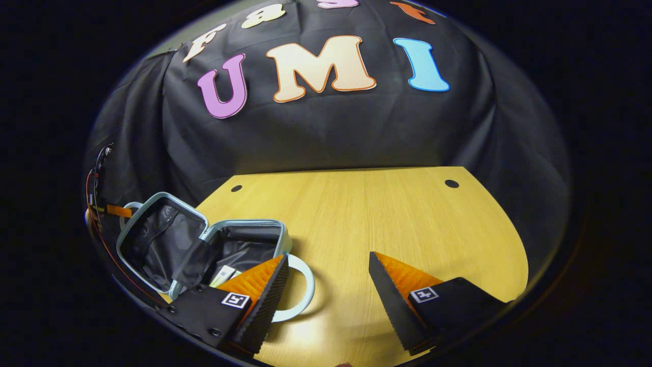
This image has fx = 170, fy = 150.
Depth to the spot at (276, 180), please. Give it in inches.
26.3 in, roughly.
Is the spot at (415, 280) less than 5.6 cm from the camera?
No.
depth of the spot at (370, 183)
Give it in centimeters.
The camera is 55.5 cm from the spot at (370, 183).
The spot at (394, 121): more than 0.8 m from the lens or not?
No.
